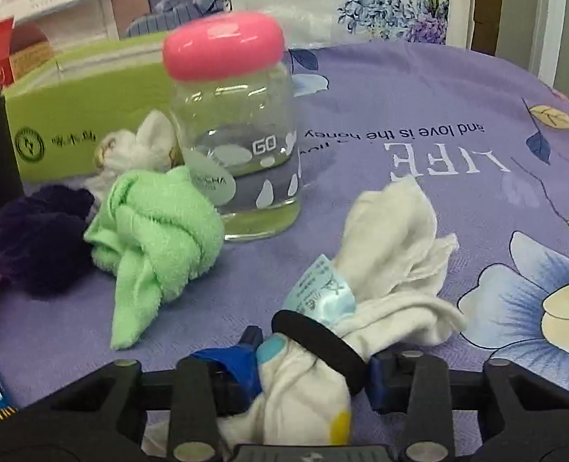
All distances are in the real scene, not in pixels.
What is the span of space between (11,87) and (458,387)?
444mm

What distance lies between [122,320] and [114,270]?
36 mm

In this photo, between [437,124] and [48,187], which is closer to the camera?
[48,187]

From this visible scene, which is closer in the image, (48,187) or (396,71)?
(48,187)

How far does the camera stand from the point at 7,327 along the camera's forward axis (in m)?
0.18

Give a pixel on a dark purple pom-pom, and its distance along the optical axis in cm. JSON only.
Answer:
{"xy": [39, 243], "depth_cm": 18.1}

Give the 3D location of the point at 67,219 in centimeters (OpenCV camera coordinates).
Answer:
(-12.1, -0.7, 19.8)

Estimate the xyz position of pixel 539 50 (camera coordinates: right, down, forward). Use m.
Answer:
(0.408, -0.299, 0.500)

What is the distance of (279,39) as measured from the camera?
0.19m

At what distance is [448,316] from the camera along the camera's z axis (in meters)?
0.12

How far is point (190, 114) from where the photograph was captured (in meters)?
0.20

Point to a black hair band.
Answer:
(318, 337)

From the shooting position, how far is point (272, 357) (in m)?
0.11

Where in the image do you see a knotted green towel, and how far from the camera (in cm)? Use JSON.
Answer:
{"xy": [153, 233], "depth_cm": 17.7}

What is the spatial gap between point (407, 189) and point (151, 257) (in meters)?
0.11

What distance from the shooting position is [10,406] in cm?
12.9

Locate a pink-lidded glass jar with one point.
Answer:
(236, 127)

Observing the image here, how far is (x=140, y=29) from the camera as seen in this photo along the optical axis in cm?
48.7

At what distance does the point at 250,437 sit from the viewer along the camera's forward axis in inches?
3.75

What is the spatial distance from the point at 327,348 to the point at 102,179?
21.6 cm

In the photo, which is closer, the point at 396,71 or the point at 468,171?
the point at 468,171
